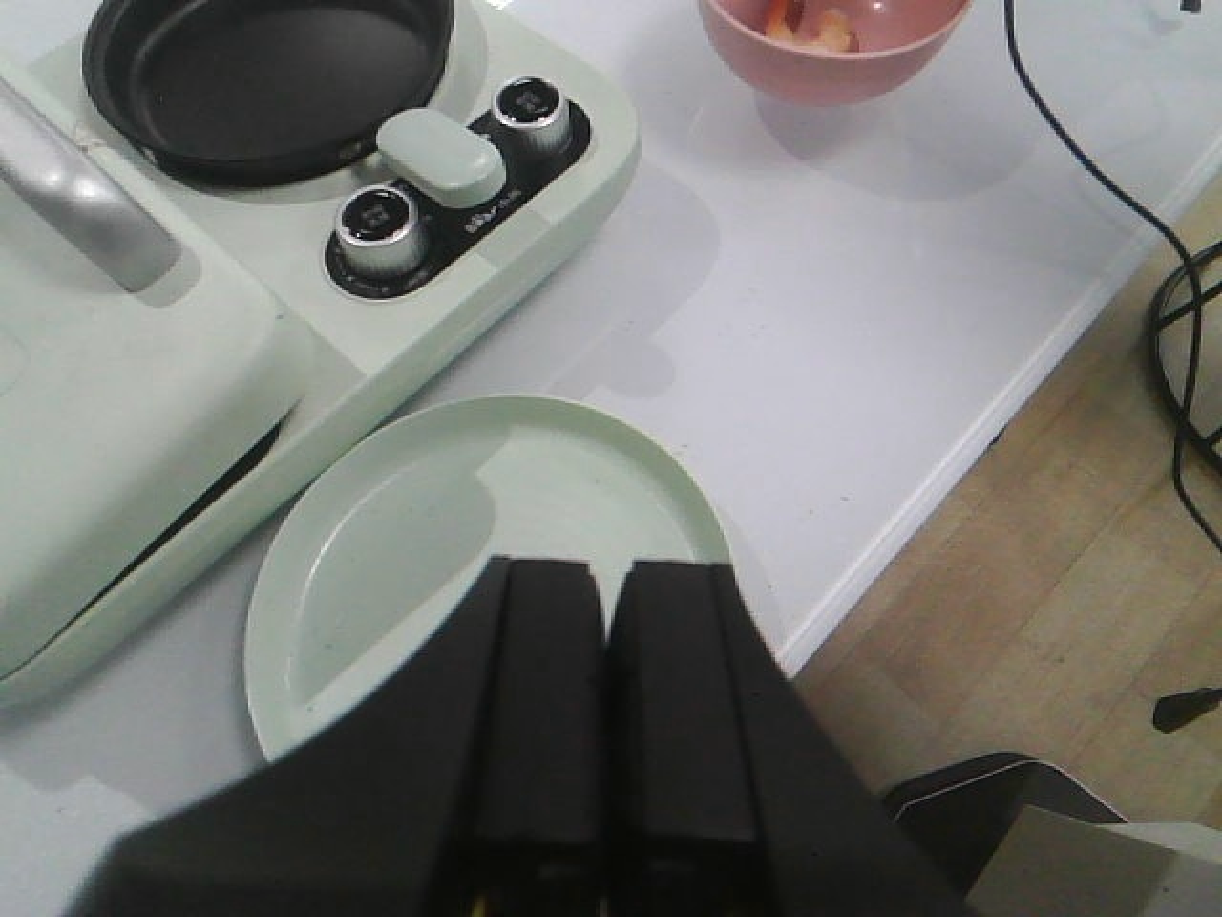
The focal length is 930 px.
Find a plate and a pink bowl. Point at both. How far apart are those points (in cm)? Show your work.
Plate: at (520, 476), depth ≈ 39.1 cm
Pink bowl: at (825, 71), depth ≈ 41.4 cm
Offset in the image plane ≈ 22.1 cm
Depth offset = 41.4 − 39.1 = 2.3 cm
Total distance = √(offset in the image plane² + depth offset²) = √(22.1² + 2.3²) = 22.2 cm
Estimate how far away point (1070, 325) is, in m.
0.426
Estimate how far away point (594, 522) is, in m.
0.380
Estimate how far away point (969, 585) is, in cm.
121.2
